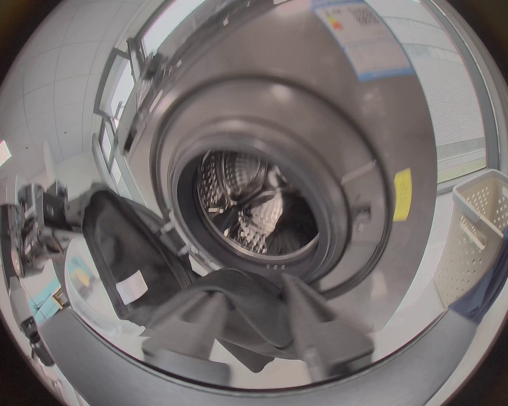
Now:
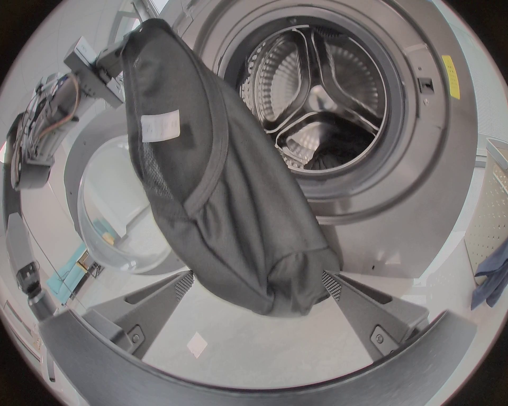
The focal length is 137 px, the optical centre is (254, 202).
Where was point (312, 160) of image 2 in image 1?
[273, 233]
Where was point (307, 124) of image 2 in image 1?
[268, 199]
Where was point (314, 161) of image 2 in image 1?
[274, 236]
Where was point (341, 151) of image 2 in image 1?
[300, 224]
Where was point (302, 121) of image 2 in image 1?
[263, 197]
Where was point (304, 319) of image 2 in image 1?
[272, 375]
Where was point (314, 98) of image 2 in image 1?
[272, 178]
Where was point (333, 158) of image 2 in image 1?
[291, 232]
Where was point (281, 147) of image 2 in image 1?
[246, 217]
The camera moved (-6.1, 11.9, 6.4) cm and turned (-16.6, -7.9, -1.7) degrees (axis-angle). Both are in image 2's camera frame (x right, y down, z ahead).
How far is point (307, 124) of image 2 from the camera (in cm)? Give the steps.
Match in image 1: (268, 199)
Lens distortion: too large to triangulate
Depth by eye: about 43.3 cm
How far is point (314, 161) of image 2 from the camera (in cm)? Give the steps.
Match in image 1: (274, 236)
Lens distortion: too large to triangulate
Depth by eye: about 42.8 cm
